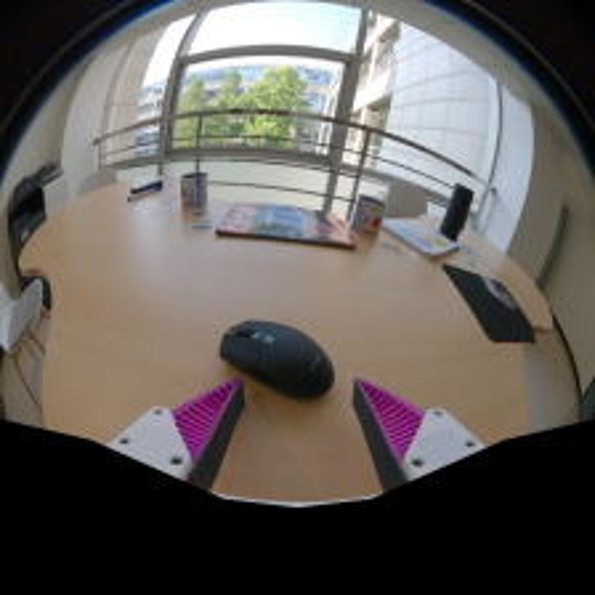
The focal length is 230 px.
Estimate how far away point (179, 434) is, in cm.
7.8
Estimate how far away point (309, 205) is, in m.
1.823
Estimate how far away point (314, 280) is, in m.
0.346
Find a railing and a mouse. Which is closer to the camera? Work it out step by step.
Railing: pixel (370, 163), depth ≈ 158.9 cm
Mouse: pixel (282, 357), depth ≈ 19.0 cm
Compare the depths: 19.0 < 158.9
Answer: mouse
